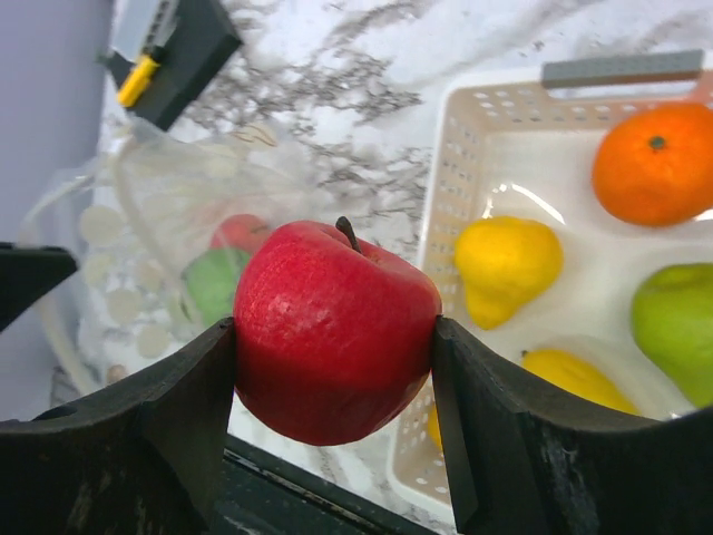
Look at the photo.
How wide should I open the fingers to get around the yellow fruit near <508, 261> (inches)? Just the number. 2.9
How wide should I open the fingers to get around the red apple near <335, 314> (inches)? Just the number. 2.5
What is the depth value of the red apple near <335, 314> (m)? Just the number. 0.120
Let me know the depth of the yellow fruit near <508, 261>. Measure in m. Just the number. 0.288
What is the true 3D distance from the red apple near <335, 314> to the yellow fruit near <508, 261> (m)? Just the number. 0.199
